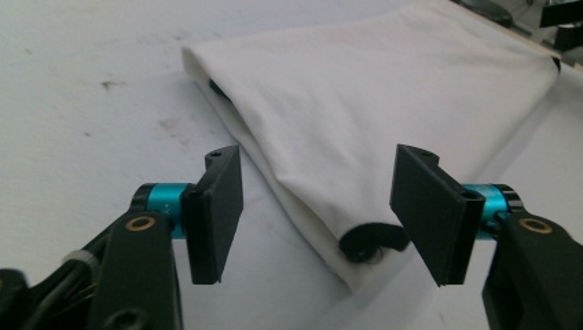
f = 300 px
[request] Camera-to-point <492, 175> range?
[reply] 20.5 centimeters
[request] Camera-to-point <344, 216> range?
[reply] 13.7 centimeters
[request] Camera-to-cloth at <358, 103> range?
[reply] 21.4 centimeters
